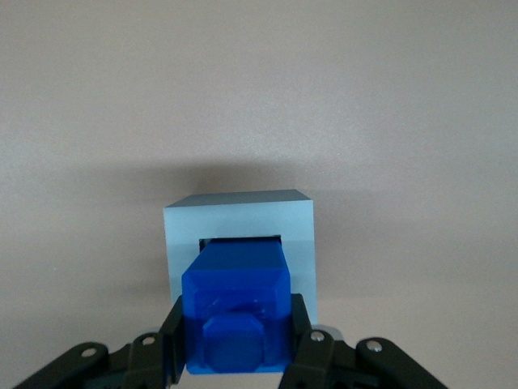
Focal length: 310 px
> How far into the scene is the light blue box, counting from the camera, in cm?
19.1 cm
